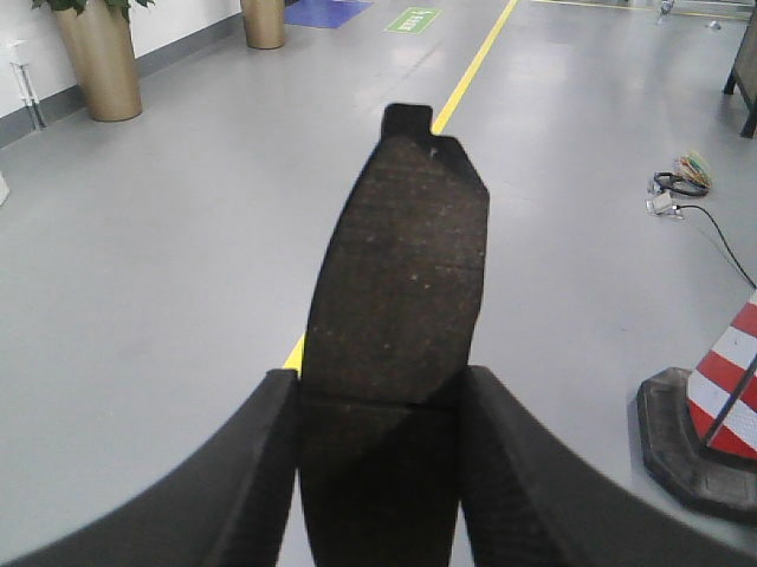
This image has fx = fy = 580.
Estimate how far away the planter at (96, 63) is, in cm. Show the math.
True size ≈ 26.7 cm
Edges: (74, 71), (132, 51)
Apparent size = √((132 - 74)² + (71 - 51)²) = 61 px
Distance from the camera = focal length × true size / apparent size = 580 × 26.7 / 61 = 253.9 cm
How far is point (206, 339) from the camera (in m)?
1.564
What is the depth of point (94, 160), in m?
2.426
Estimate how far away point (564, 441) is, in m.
1.324
